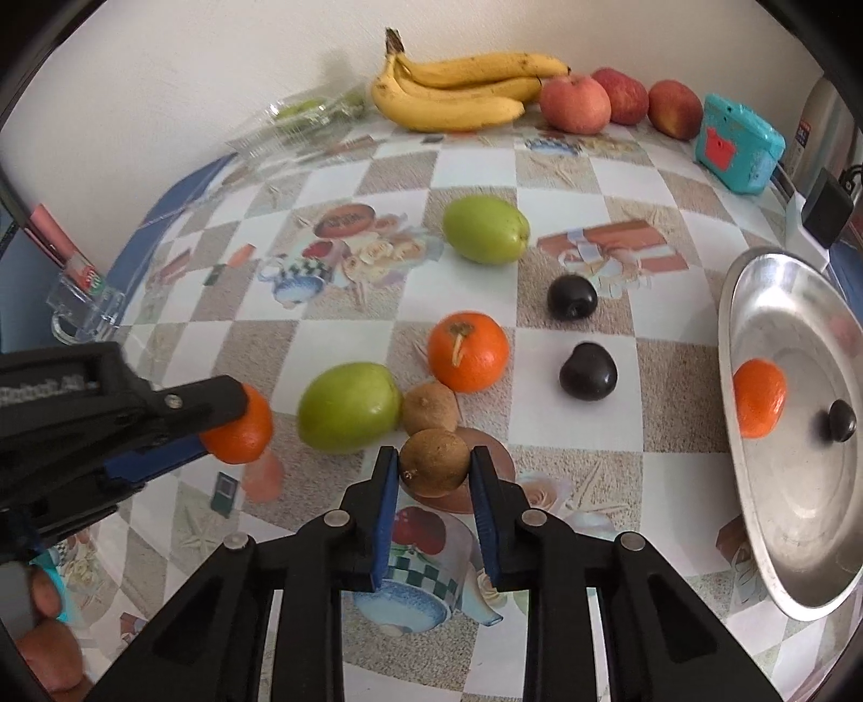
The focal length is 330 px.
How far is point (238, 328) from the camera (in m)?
0.210
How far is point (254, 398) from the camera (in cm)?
12.4
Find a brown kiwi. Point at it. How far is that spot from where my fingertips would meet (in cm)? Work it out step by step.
Where the fingertips would meet: pixel (432, 462), depth: about 12.9 cm
Brown kiwi: pixel (432, 459), depth: about 11.3 cm
Ahead = object depth - fingertip depth = 11.3 - 12.9 = -1.6 cm
Right of the fingertips: about 0.0 cm
Down from the fingertips: about -0.6 cm
Straight-line distance = sqrt(ahead^2 + right^2 + down^2) = sqrt((-1.6)^2 + 0.0^2 + (-0.6)^2) = 1.7 cm
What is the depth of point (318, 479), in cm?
15.2
